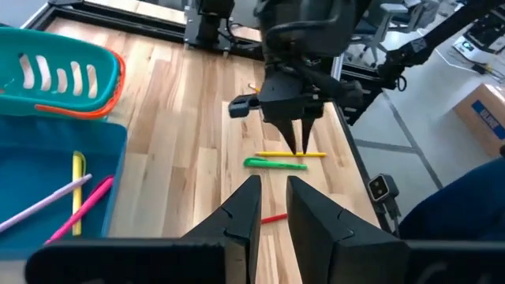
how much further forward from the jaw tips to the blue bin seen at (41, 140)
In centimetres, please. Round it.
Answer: 27
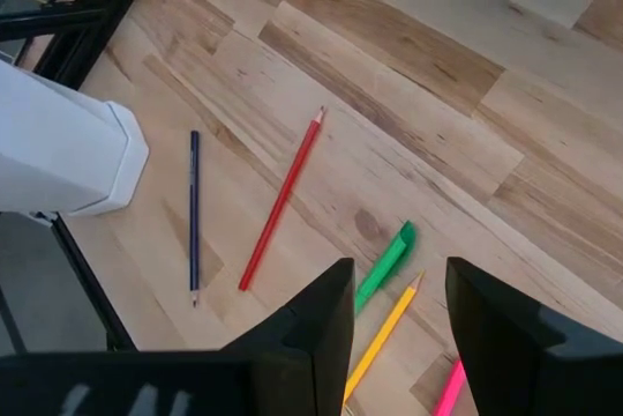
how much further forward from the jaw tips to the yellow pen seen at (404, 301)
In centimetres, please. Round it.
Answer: 13
